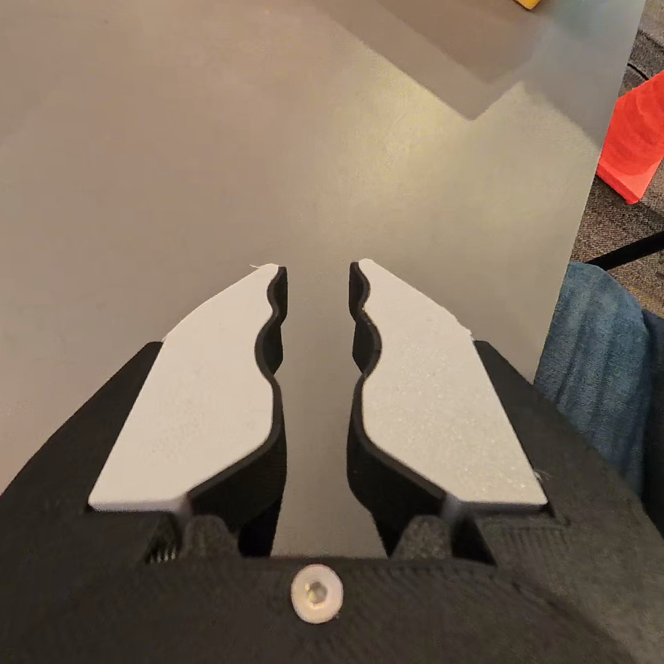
[request] depth of pixel (221, 11)
Tell me briefly.
[reply] Depth: 9.0 inches.
[request] Pixel (538, 159) is how far from the camera? Answer in a sentence.
[reply] It's roughly 10.7 inches from the lens.
[request] Tell me if pixel (496, 184) is nearer to the camera than 22 inches.
[reply] Yes.
